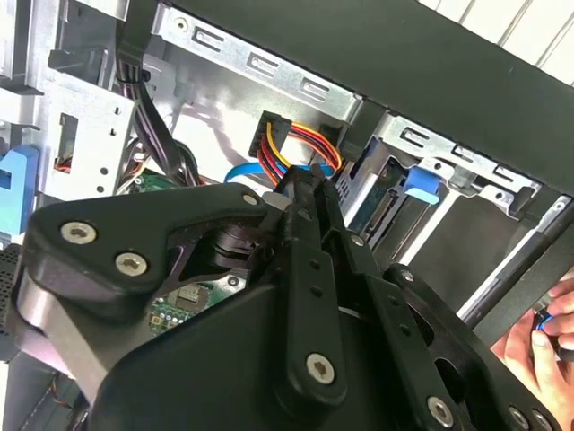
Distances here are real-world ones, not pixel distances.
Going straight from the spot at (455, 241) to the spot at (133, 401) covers 0.244 metres.
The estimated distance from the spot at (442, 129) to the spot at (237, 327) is 0.118 metres.
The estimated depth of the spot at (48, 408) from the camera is 0.346 metres.
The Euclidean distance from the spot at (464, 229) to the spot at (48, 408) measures 0.412 metres.
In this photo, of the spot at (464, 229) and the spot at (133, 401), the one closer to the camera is the spot at (133, 401).
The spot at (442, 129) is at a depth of 0.144 metres.
